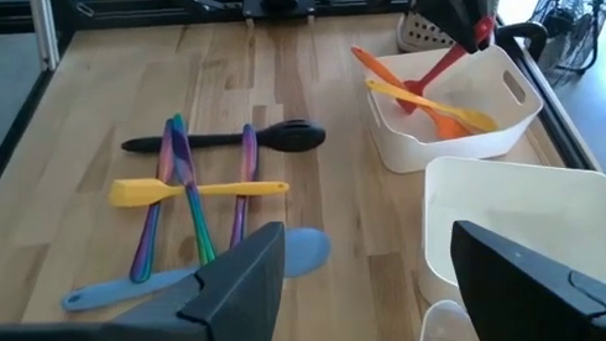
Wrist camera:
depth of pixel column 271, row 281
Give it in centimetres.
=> About 8.9 cm
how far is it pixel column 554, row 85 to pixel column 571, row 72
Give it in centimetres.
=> About 14.4 cm
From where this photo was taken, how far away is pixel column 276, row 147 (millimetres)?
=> About 537 mm
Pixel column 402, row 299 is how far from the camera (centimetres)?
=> About 40.5 cm
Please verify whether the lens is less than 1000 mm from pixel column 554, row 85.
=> Nope
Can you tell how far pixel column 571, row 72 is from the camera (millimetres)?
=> About 1895 mm
